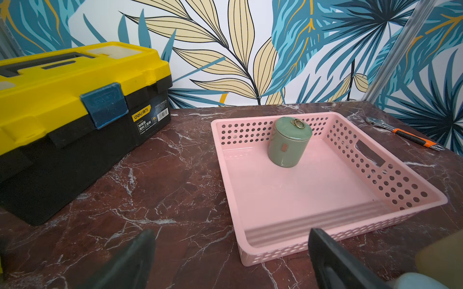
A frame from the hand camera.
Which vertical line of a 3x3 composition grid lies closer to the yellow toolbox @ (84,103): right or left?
left

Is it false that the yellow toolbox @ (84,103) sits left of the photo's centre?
no

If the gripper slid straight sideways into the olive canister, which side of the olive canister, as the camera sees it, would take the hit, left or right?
left

